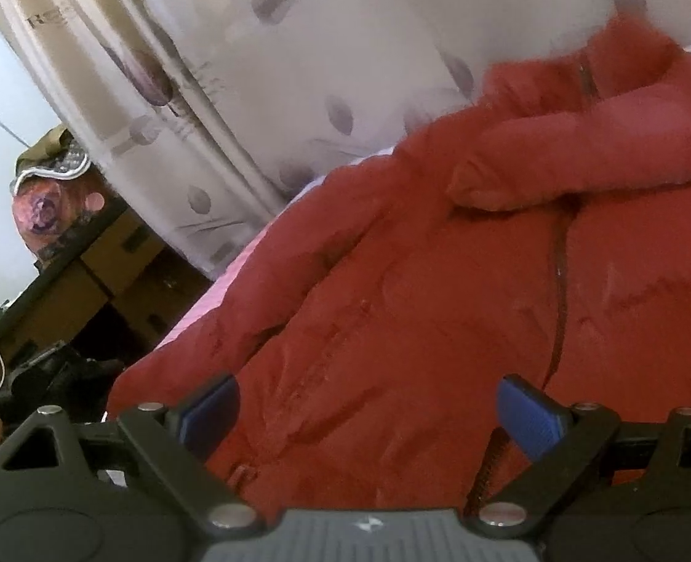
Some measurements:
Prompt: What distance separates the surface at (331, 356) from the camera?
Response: Roughly 32.0 centimetres.

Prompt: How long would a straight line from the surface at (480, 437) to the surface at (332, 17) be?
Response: They're about 62.1 centimetres apart.

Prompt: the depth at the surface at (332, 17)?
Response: The camera is 60.8 centimetres from the surface at (332, 17).

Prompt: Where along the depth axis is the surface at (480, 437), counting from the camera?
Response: I'd say 20.5 centimetres.

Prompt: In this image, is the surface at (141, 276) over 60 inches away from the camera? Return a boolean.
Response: False

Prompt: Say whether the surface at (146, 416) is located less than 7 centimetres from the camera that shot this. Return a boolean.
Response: False

